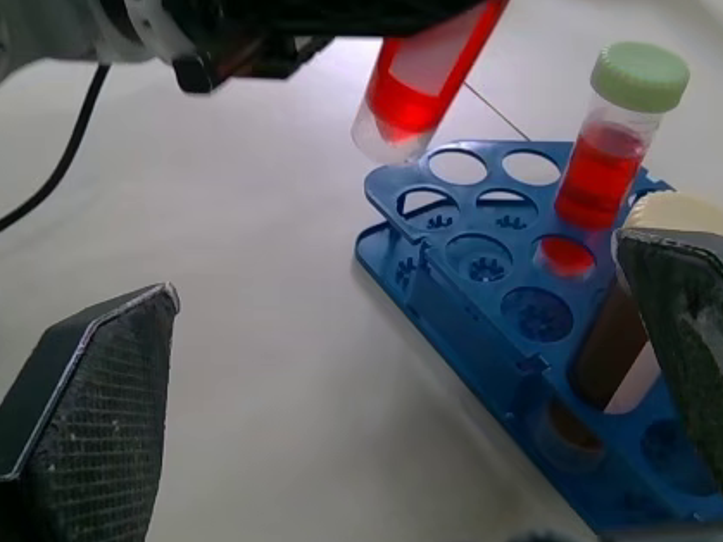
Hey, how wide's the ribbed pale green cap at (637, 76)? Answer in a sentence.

The true width of the ribbed pale green cap at (637, 76) is 3.2 cm.

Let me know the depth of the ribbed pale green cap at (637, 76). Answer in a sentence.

The ribbed pale green cap at (637, 76) is at a depth of 24.1 cm.

